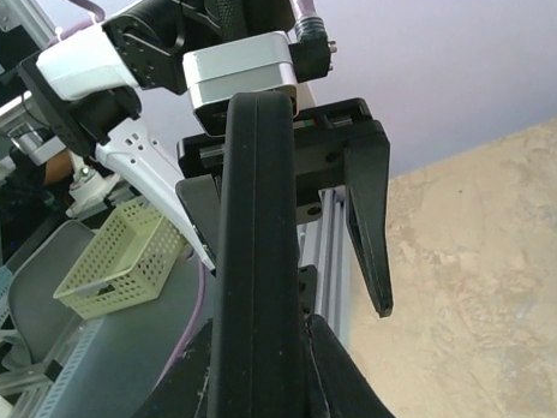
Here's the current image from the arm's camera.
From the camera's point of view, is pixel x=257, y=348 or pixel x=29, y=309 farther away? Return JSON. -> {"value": "pixel x=29, y=309"}
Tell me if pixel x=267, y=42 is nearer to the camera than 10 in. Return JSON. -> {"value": true}
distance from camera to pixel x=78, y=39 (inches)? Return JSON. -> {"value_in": 16.1}
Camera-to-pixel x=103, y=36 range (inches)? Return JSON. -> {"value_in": 14.5}
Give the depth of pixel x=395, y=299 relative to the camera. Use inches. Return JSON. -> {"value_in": 22.5}
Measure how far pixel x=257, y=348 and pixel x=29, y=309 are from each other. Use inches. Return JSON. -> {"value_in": 42.6}
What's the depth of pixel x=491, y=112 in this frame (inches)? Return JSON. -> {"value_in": 29.0}
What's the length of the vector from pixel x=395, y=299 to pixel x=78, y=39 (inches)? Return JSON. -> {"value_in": 17.4}
